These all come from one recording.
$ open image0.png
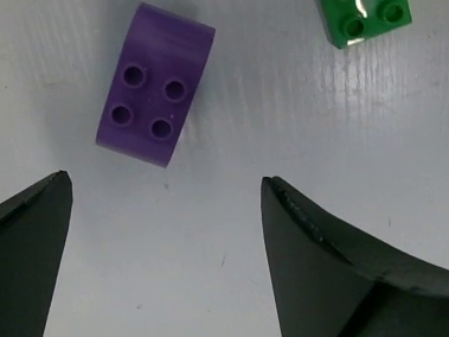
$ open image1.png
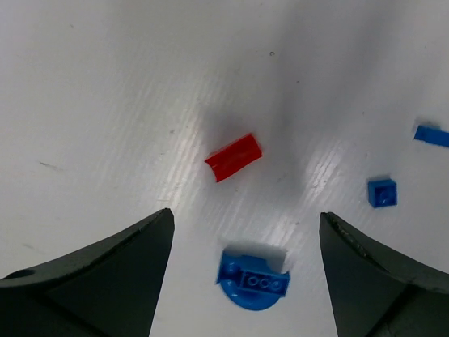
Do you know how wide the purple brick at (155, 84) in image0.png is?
31 millimeters
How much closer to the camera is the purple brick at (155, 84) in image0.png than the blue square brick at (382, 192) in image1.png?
27 millimeters
